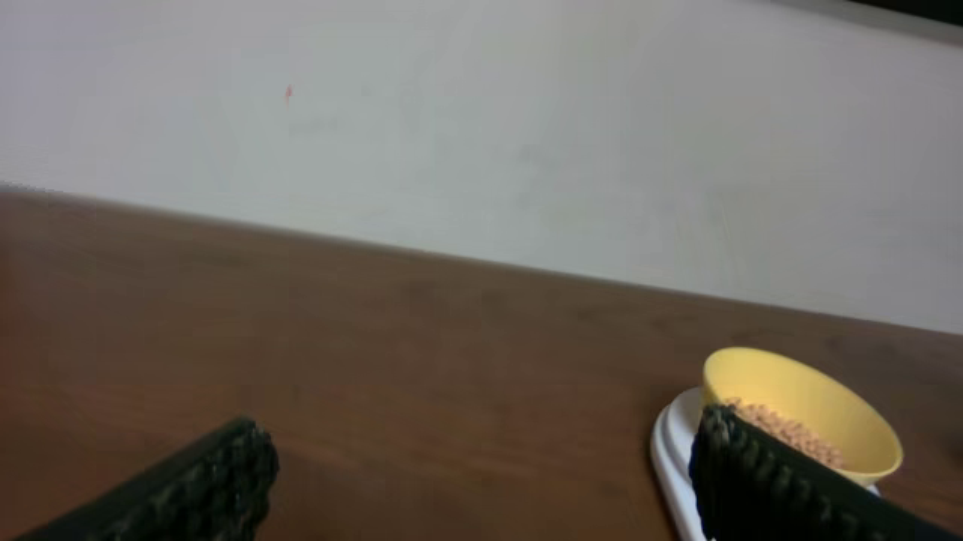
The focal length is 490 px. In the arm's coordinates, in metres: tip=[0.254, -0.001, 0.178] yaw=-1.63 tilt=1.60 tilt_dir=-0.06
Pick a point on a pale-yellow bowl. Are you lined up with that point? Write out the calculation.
Pale-yellow bowl: pixel (754, 374)
Going straight down, the gripper lands: below the image
Gap right in the image ≈ 0.237 m
Gap up in the image ≈ 0.234 m
Image right, in the arm's axes = (cos(yaw), sin(yaw)) = (cos(-1.63), sin(-1.63)) = (-0.059, -0.998)
Image up, in the arm's axes = (-sin(yaw), cos(yaw)) = (0.998, -0.059)
Move = gap right × image right + gap up × image up = 0.237 × (-0.059, -0.998) + 0.234 × (0.998, -0.059) = (0.220, -0.250) m
New position = tip + move = (0.254, -0.001) + (0.220, -0.250) = (0.474, -0.251) m
Distance to move = √(0.220² + (-0.250)²) = 0.333 m
Lined up (within 0.02 m)? 0.333 ≥ 0.02, so no
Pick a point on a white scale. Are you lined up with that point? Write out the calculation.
White scale: pixel (677, 423)
Going straight down, the gripper lands: below the image
Gap right in the image ≈ 0.174 m
Gap up in the image ≈ 0.204 m
Image right, in the arm's axes = (cos(yaw), sin(yaw)) = (cos(-1.63), sin(-1.63)) = (-0.059, -0.998)
Image up, in the arm's axes = (-sin(yaw), cos(yaw)) = (0.998, -0.059)
Move = gap right × image right + gap up × image up = 0.174 × (-0.059, -0.998) + 0.204 × (0.998, -0.059) = (0.193, -0.186) m
New position = tip + move = (0.254, -0.001) + (0.193, -0.186) = (0.447, -0.187) m
Distance to move = √(0.193² + (-0.186)²) = 0.268 m
Lined up (within 0.02 m)? 0.268 ≥ 0.02, so no
